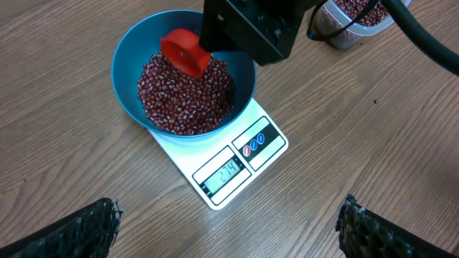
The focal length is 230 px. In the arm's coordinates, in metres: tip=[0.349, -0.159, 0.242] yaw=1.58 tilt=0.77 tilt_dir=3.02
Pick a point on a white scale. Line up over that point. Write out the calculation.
White scale: pixel (220, 161)
Where the gripper would land: (207, 206)
Offset right in the image ≈ 0.017 m
Offset up in the image ≈ 0.061 m
Image right, in the arm's axes = (cos(yaw), sin(yaw)) = (cos(1.58), sin(1.58)) = (-0.009, 1.000)
Image up, in the arm's axes = (-sin(yaw), cos(yaw)) = (-1.000, -0.009)
Move = offset right * image right + offset up * image up = 0.017 * (-0.009, 1.000) + 0.061 * (-1.000, -0.009) = (-0.061, 0.016) m
Goal = tip + move = (0.349, -0.159) + (-0.061, 0.016) = (0.288, -0.143) m
Distance to move = sqrt((-0.061)^2 + 0.016^2) = 0.063 m
Lined up already (within 0.02 m)? 0.063 >= 0.02, so no
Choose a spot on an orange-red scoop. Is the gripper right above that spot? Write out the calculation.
Orange-red scoop: pixel (187, 56)
Where the gripper would land: (207, 206)
Offset right in the image ≈ -0.034 m
Offset up in the image ≈ 0.177 m
Image right, in the arm's axes = (cos(yaw), sin(yaw)) = (cos(1.58), sin(1.58)) = (-0.009, 1.000)
Image up, in the arm's axes = (-sin(yaw), cos(yaw)) = (-1.000, -0.009)
Move = offset right * image right + offset up * image up = -0.034 * (-0.009, 1.000) + 0.177 * (-1.000, -0.009) = (-0.177, -0.036) m
Goal = tip + move = (0.349, -0.159) + (-0.177, -0.036) = (0.172, -0.195) m
Distance to move = sqrt((-0.177)^2 + (-0.036)^2) = 0.181 m
Lined up (within 0.02 m)? 0.181 >= 0.02, so no
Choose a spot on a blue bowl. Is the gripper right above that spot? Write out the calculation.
Blue bowl: pixel (139, 44)
Where the gripper would land: (207, 206)
Offset right in the image ≈ -0.095 m
Offset up in the image ≈ 0.195 m
Image right, in the arm's axes = (cos(yaw), sin(yaw)) = (cos(1.58), sin(1.58)) = (-0.009, 1.000)
Image up, in the arm's axes = (-sin(yaw), cos(yaw)) = (-1.000, -0.009)
Move = offset right * image right + offset up * image up = -0.095 * (-0.009, 1.000) + 0.195 * (-1.000, -0.009) = (-0.194, -0.097) m
Goal = tip + move = (0.349, -0.159) + (-0.194, -0.097) = (0.155, -0.256) m
Distance to move = sqrt((-0.194)^2 + (-0.097)^2) = 0.217 m
Lined up (within 0.02 m)? 0.217 >= 0.02, so no
